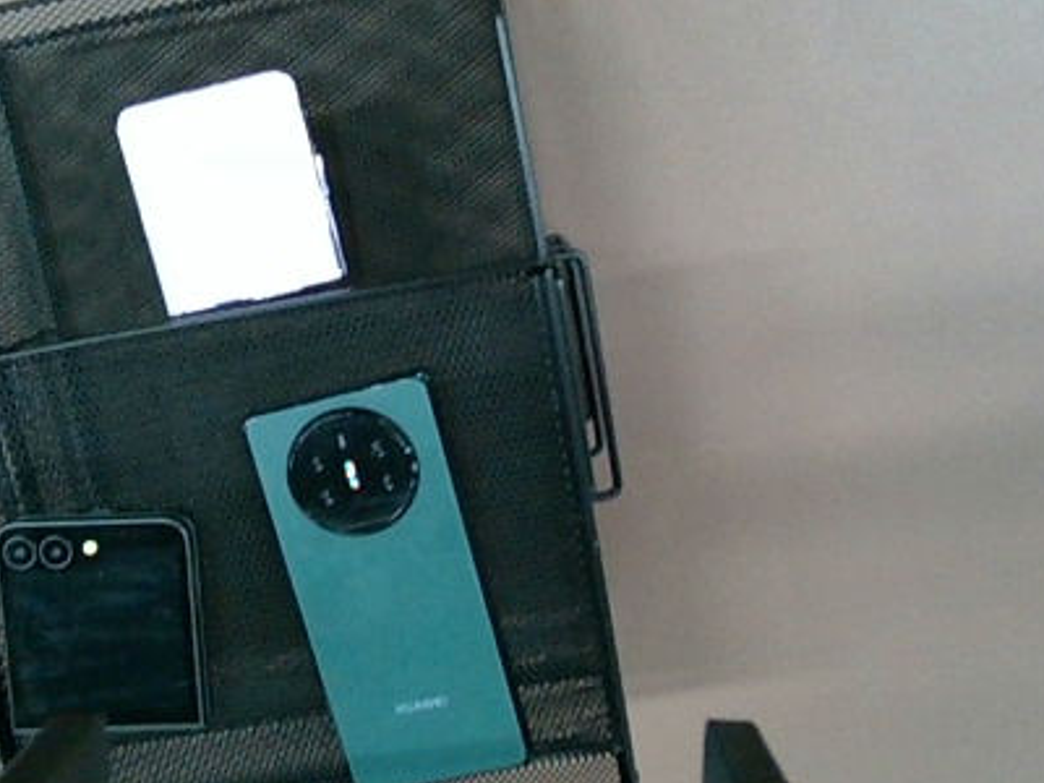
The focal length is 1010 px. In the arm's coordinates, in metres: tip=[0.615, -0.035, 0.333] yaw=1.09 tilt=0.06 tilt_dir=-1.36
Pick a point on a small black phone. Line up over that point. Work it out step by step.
Small black phone: pixel (95, 588)
Going straight down, the gripper lands at: (481, 396)
Error right in the picture ≈ -0.139 m
Error up in the picture ≈ -0.047 m
Picture right, in the arm's axes = (cos(yaw), sin(yaw)) = (cos(1.09), sin(1.09)) = (0.462, 0.887)
Picture up, in the arm's axes = (-sin(yaw), cos(yaw)) = (-0.887, 0.462)
Move = error right × picture right + error up × picture up = -0.139 × (0.462, 0.887) + (-0.047) × (-0.887, 0.462) = (-0.023, -0.145) m
New position = tip + move = (0.615, -0.035) + (-0.023, -0.145) = (0.592, -0.180) m
Distance to move = √((-0.023)² + (-0.145)²) = 0.147 m
Lined up to begin with (within 0.02 m)? 0.147 ≥ 0.02, so no
